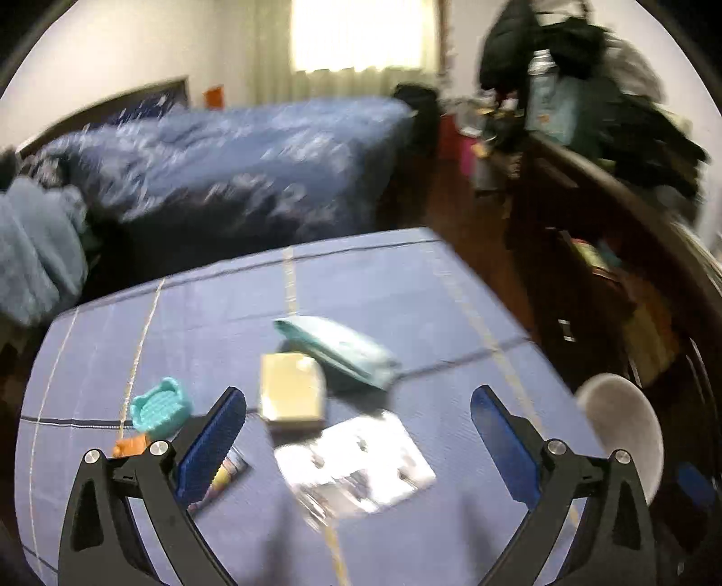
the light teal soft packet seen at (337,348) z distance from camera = 7.0 inches
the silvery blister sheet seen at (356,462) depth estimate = 5.9 inches
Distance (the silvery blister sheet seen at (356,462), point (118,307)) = 12.3 inches
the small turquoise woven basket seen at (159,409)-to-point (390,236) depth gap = 6.9 inches
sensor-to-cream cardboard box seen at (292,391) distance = 6.4 inches
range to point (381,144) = 23.5 inches
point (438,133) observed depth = 82.8 inches
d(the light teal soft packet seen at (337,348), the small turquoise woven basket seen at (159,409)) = 5.6 inches
